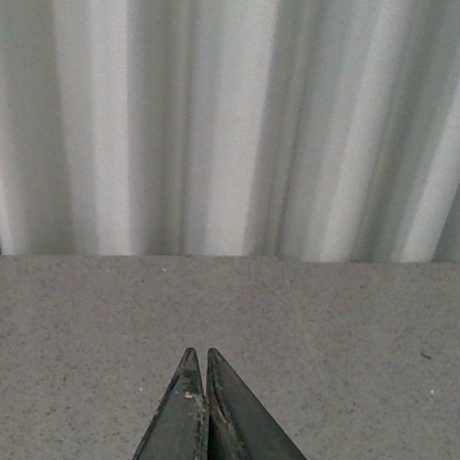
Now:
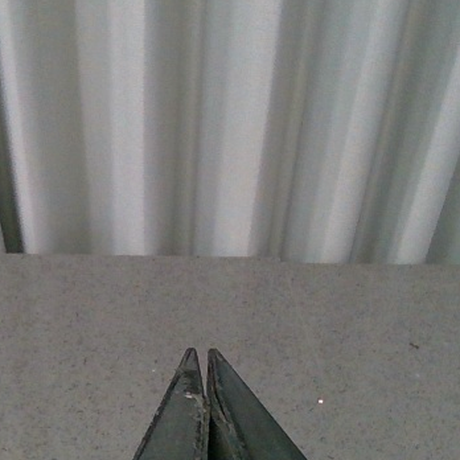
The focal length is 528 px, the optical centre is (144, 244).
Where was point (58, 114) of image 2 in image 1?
[33, 102]
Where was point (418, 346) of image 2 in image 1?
[430, 357]
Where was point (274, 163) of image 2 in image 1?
[271, 155]
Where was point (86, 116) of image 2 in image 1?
[65, 105]
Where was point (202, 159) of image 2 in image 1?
[193, 151]
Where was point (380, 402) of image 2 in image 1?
[392, 423]
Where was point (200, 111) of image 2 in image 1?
[190, 99]
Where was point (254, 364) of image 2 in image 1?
[252, 380]
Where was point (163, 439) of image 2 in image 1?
on the gripper
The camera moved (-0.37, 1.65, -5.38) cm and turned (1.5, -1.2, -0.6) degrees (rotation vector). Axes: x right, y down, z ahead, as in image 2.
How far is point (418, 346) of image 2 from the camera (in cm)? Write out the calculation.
Same point in image 1: (430, 357)
Lens distortion: small
Without the rotation = (430, 357) rotated by (-1.5, 1.2, 0.6) degrees = (445, 376)
Disparity in y = 376 - 346 = 30 px
Pixels from centre = 376 - 244 = 132 px
Depth = (focal length × move down - pixels from centre × move ahead) / disparity = (528 × 1.65 - 132 × (-5.38)) / 30 = (871.2 - (-710.16)) / 30 = 1581.36 / 30 = 52.7 cm
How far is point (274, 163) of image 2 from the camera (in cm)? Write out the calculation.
Same point in image 1: (271, 155)
Lens distortion: small
Without the rotation = (271, 155) rotated by (-1.5, 1.2, 0.6) degrees = (283, 170)
Disparity in x = 283 - 274 = 9 px, too small to triangulate
Depth ≈ 63.1 cm
